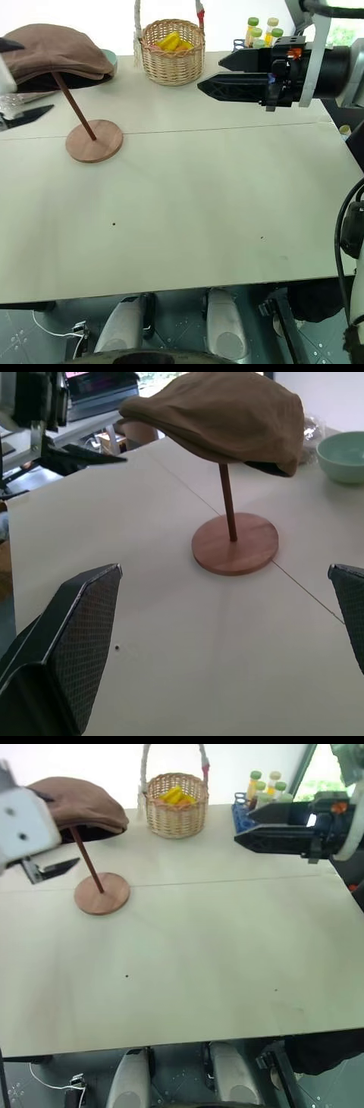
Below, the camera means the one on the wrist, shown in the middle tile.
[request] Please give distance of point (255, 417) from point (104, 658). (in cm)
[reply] 31.4 cm
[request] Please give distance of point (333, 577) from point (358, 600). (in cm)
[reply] 1.6 cm
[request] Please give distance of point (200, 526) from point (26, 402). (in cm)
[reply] 33.9 cm
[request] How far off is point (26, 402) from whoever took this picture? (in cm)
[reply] 27.8 cm
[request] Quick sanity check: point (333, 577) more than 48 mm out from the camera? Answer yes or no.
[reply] yes
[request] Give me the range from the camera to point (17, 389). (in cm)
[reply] 27.0 cm
